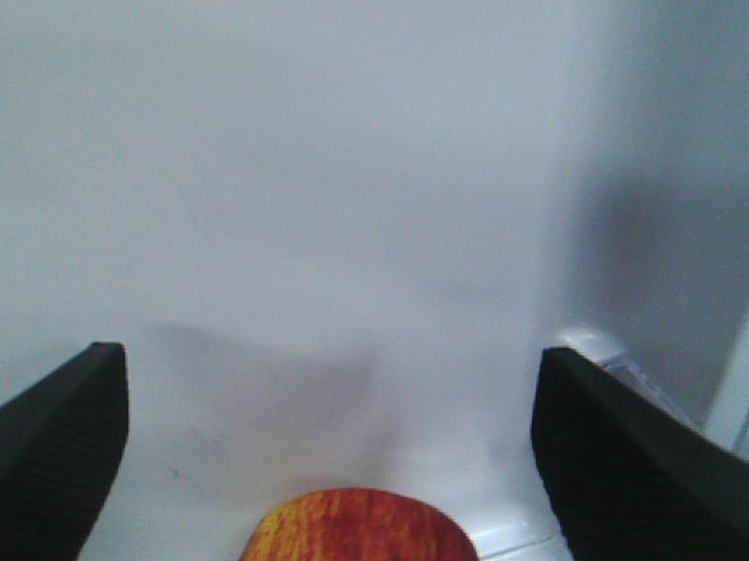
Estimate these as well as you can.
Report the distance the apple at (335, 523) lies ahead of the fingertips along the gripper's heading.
0.035m
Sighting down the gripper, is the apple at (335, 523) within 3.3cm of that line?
no
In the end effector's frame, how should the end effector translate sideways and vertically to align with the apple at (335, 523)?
right by 0.001m, then down by 0.068m
